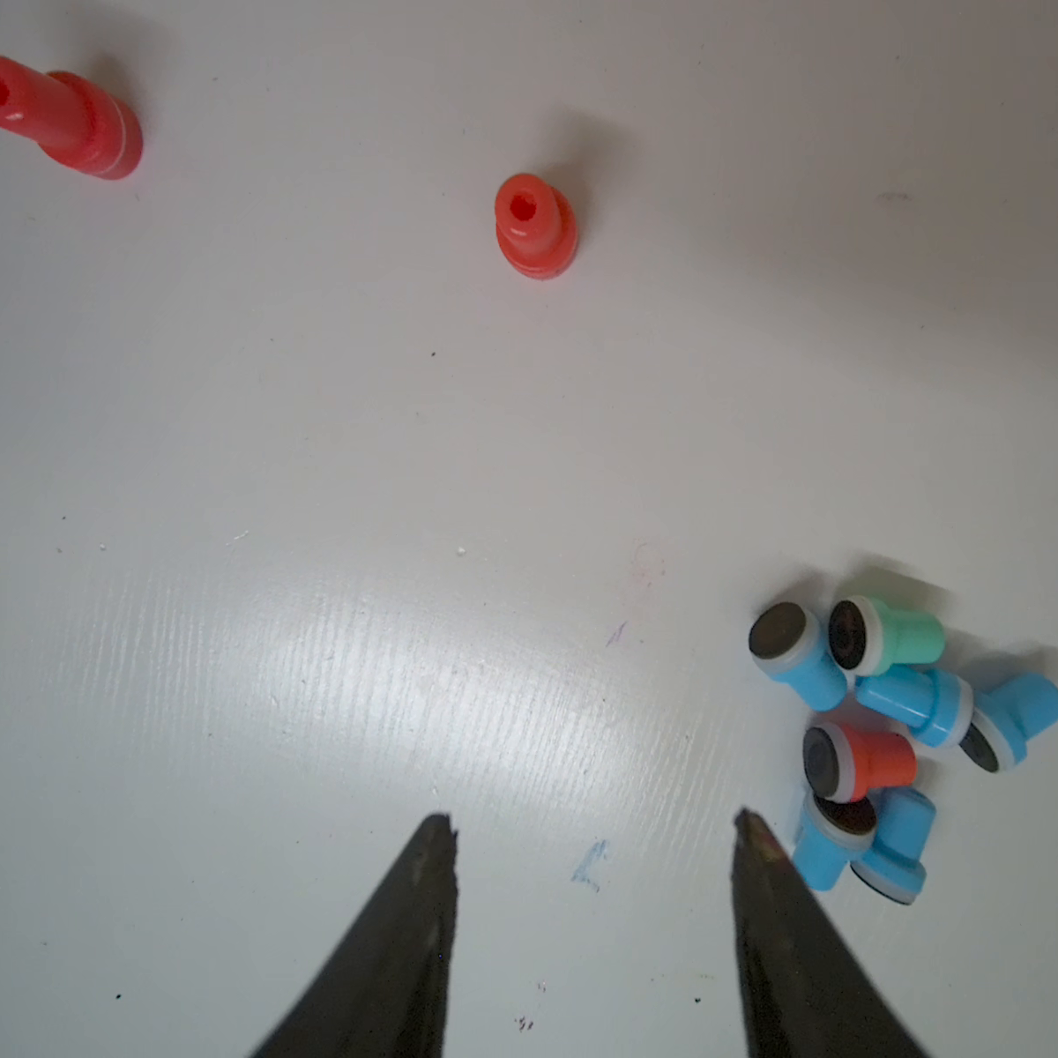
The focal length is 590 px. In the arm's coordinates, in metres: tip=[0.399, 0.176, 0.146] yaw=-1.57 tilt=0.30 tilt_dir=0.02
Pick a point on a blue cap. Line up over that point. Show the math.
Blue cap: pixel (890, 868)
Spot straight below the gripper: (594, 601)
Gap right in the picture ≈ 0.111 m
Gap up in the picture ≈ -0.089 m
Picture right, in the arm's axes = (cos(yaw), sin(yaw)) = (cos(-1.57), sin(-1.57)) = (0.001, -1.000)
Picture up, in the arm's axes = (-sin(yaw), cos(yaw)) = (1.000, 0.001)
Move = gap right · picture right + gap up · picture up = 0.111 · (0.001, -1.000) + (-0.089) · (1.000, 0.001) = (-0.089, -0.111) m
New position = tip + move = (0.399, 0.176) + (-0.089, -0.111) = (0.310, 0.065) m
Length of the move = √((-0.089)² + (-0.111)²) = 0.142 m
Lined up before the move (within 0.02 m)? 0.142 ≥ 0.02, so no
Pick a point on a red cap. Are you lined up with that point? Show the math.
Red cap: pixel (55, 108)
Spot straight below the gripper: (594, 601)
Gap right in the picture ≈ -0.162 m
Gap up in the picture ≈ 0.150 m
Picture right, in the arm's axes = (cos(yaw), sin(yaw)) = (cos(-1.57), sin(-1.57)) = (0.001, -1.000)
Picture up, in the arm's axes = (-sin(yaw), cos(yaw)) = (1.000, 0.001)
Move = gap right · picture right + gap up · picture up = -0.162 · (0.001, -1.000) + 0.150 · (1.000, 0.001) = (0.150, 0.162) m
New position = tip + move = (0.399, 0.176) + (0.150, 0.162) = (0.549, 0.338) m
Length of the move = √(0.150² + 0.162²) = 0.221 m
Lined up (within 0.02 m)? 0.221 ≥ 0.02, so no
